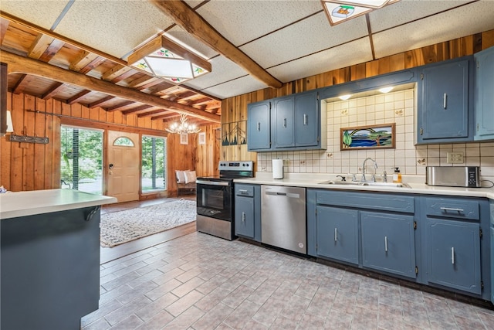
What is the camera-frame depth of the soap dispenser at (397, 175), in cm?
241.8
